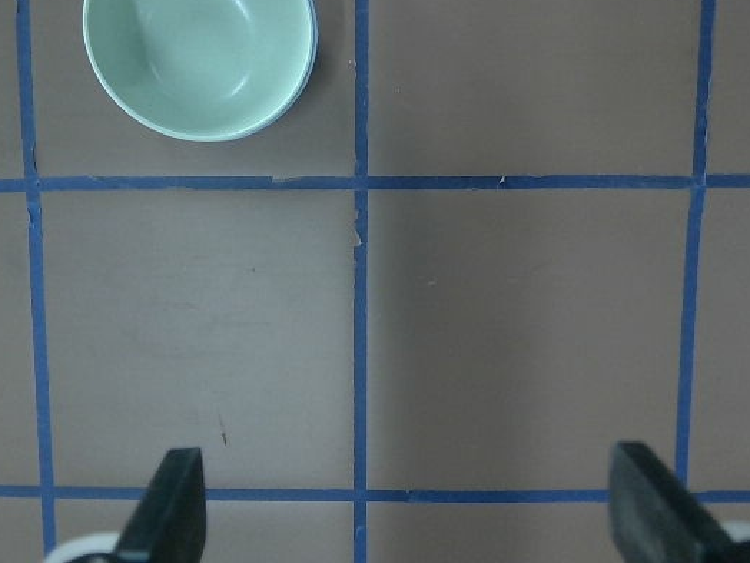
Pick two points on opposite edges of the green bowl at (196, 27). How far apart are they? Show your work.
Physical span ≈ 14.3 cm
Opposite edges: (83, 27), (317, 27)
Span in pixels = 317 − 83 = 234 px
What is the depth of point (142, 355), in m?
0.500
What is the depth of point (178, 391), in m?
0.503
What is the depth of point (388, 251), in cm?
48.7
